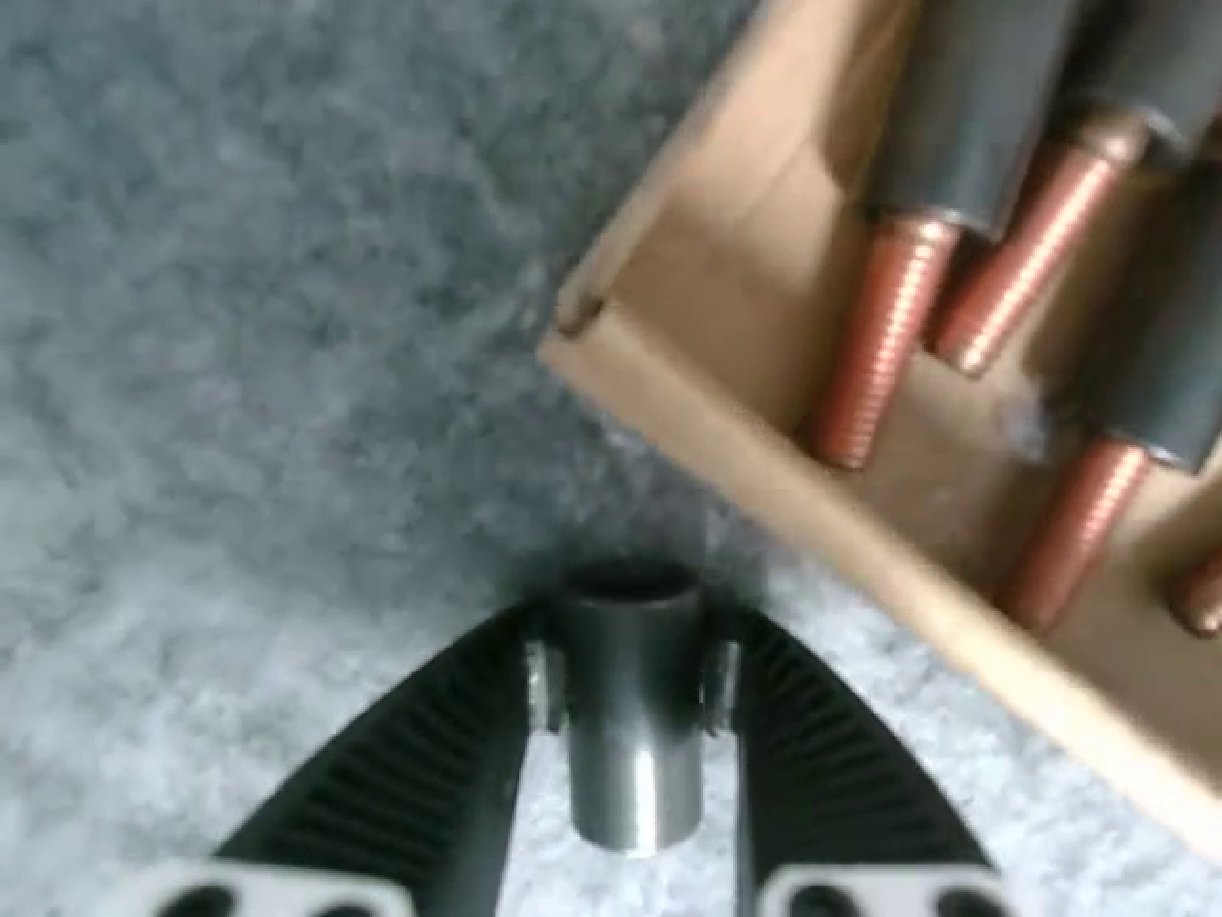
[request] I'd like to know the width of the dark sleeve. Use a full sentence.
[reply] A gripper closing on the dark sleeve needs an opening of about 1.6 centimeters.
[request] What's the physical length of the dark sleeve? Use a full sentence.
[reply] The span of the dark sleeve along its longest direction is 3.4 centimeters.
